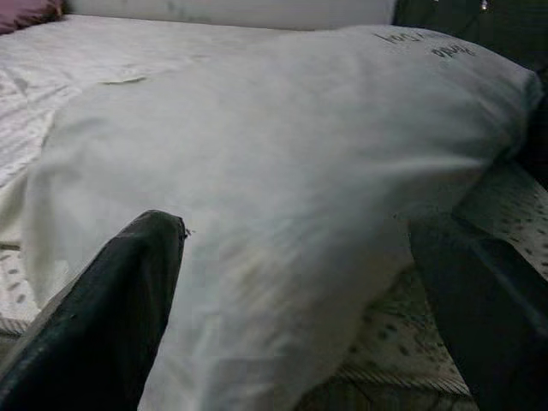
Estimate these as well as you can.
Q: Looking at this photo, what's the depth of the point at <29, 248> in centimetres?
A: 28.3
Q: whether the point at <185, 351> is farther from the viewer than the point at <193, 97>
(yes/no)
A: no
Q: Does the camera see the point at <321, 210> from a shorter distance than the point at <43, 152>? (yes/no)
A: yes
